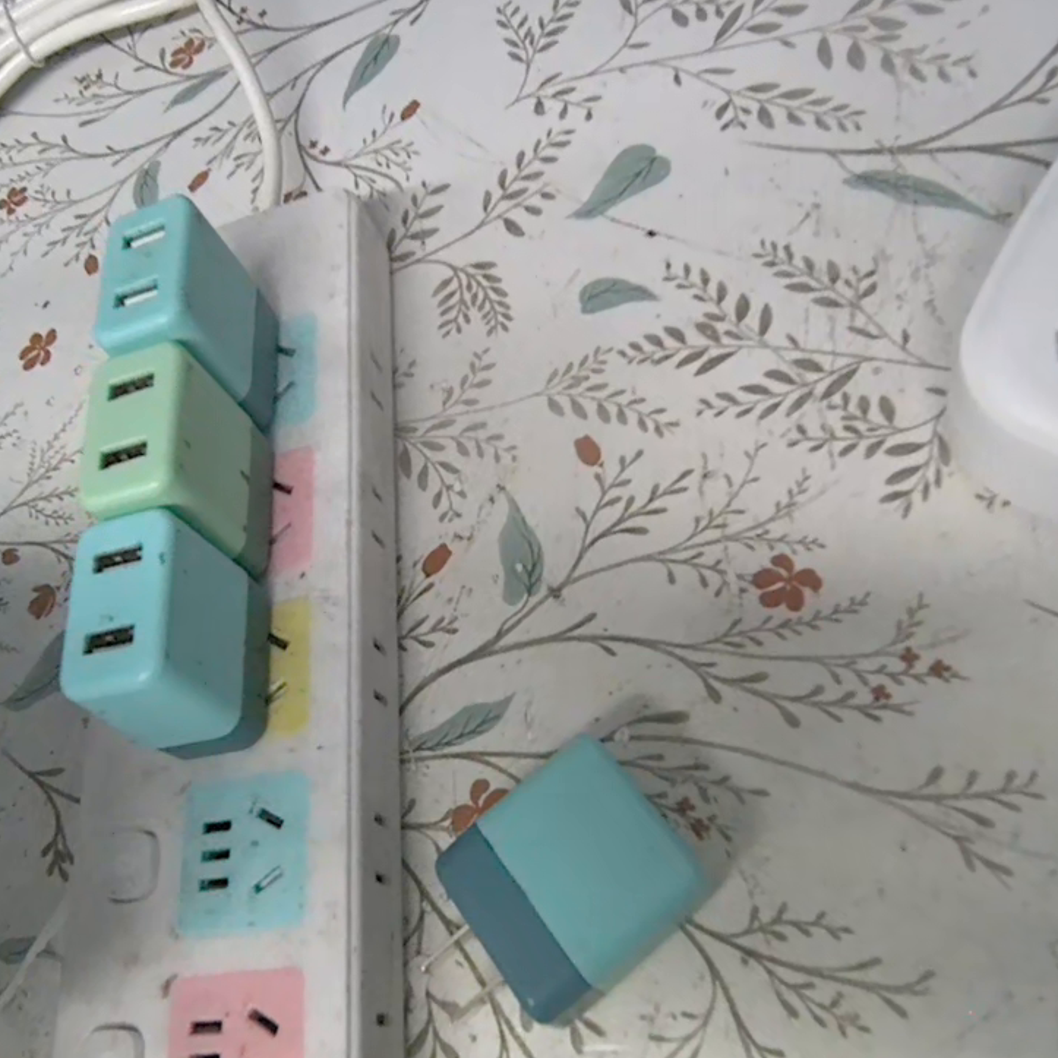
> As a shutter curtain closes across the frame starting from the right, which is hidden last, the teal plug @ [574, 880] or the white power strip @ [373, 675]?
The white power strip.
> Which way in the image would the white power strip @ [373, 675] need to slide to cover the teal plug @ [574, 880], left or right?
Right.
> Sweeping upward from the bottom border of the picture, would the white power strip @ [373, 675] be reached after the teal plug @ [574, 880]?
Yes.
